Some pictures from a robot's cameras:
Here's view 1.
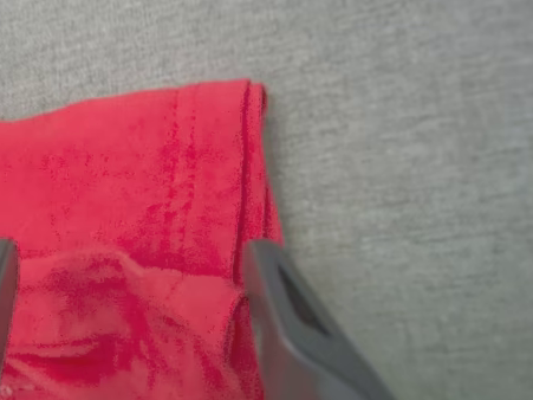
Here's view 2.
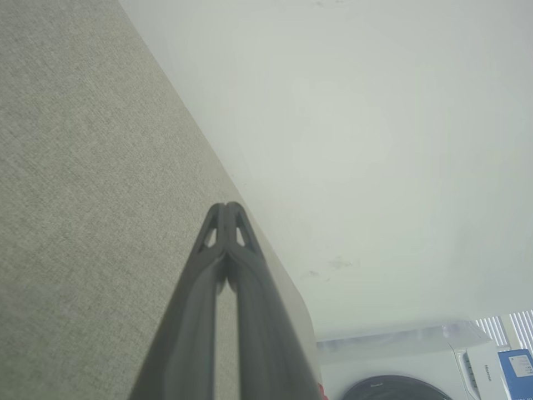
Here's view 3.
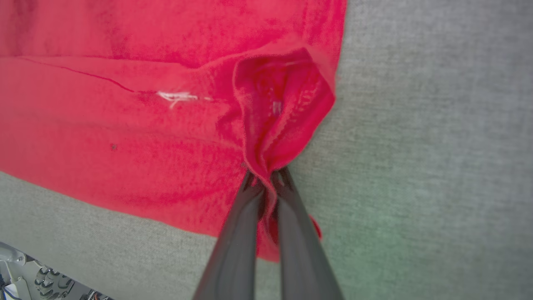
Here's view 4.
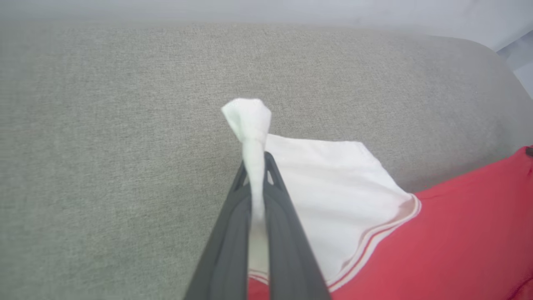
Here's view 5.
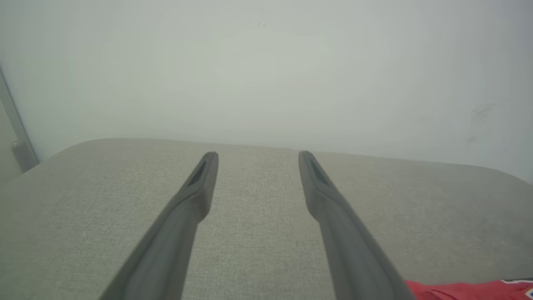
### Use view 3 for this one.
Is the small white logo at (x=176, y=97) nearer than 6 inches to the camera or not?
yes

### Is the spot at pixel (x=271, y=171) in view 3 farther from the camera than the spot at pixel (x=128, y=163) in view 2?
no

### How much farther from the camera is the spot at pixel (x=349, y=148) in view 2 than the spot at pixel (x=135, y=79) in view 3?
21.7 inches

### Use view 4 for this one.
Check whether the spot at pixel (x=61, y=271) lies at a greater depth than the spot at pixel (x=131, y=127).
no

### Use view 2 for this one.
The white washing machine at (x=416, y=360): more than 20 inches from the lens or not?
yes

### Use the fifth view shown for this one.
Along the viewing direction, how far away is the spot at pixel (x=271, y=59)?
21.1 inches

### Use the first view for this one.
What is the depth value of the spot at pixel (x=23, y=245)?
5.1 inches

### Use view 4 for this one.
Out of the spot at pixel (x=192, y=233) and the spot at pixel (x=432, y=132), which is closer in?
the spot at pixel (x=192, y=233)

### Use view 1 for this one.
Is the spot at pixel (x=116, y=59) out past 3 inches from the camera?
yes

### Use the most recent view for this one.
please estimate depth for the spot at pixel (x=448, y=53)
21.1 inches

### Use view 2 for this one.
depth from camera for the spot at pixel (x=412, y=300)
40.3 inches

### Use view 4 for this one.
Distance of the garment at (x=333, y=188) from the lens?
7.3 inches

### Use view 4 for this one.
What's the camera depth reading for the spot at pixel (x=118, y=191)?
6.3 inches

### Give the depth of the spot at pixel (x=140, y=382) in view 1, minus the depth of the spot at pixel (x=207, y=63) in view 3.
1.1 inches

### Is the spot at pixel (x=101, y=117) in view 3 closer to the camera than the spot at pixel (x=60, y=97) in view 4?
yes

